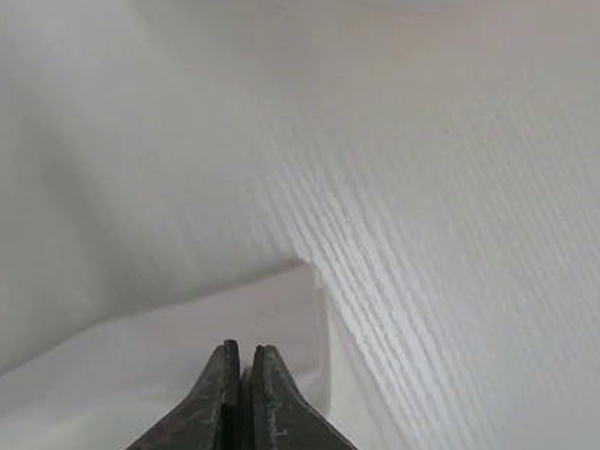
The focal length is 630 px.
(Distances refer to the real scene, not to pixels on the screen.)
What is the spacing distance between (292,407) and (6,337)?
153 millimetres

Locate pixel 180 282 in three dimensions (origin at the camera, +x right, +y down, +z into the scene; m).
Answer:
(-0.043, 0.021, 0.225)

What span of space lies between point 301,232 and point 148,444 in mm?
152

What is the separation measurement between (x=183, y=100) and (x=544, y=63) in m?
0.137

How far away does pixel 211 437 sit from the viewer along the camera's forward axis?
0.088 metres

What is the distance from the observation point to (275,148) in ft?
0.757

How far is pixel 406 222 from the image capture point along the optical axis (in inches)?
9.41

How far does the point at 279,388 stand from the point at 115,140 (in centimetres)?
14.0

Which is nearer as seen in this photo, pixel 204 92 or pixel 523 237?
pixel 204 92

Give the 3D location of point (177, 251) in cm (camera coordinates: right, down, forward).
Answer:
(-4.4, 1.0, 22.5)

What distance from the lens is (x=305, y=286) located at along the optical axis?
0.761 ft

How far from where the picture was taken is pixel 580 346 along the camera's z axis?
0.825 feet

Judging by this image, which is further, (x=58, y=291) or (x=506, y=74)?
(x=506, y=74)

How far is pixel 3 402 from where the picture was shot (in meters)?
0.214

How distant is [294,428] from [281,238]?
0.142 meters

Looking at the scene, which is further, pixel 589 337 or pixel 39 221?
pixel 589 337

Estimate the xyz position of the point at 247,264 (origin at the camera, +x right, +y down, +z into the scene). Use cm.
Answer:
(-1.9, 1.5, 22.9)

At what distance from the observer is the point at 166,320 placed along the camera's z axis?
0.732 feet

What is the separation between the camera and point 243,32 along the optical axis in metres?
0.229

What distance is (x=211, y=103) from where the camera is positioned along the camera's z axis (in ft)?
0.744
